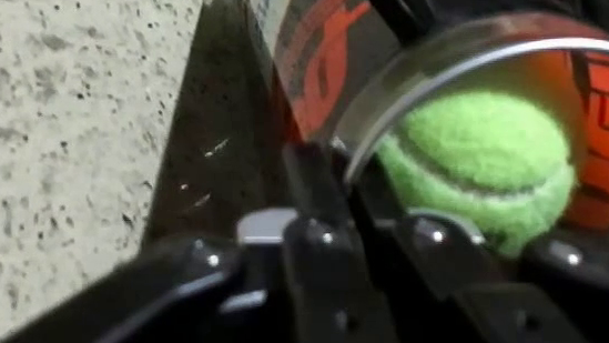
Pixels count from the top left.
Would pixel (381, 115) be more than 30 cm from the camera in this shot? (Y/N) N
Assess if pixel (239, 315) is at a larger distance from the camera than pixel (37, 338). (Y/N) Y
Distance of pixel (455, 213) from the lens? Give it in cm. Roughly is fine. 18
